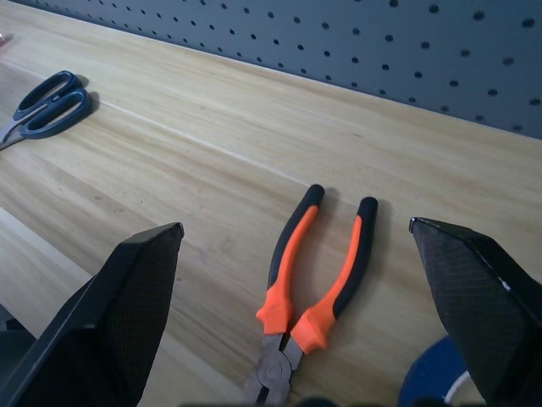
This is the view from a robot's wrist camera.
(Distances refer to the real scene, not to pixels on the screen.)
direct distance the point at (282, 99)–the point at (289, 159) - 2.6 in
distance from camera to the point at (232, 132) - 11.2 in
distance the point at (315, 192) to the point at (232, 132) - 3.9 in
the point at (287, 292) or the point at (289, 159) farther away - The point at (289, 159)
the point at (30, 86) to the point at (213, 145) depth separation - 3.7 in
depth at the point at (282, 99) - 11.6 in
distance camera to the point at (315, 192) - 9.0 in
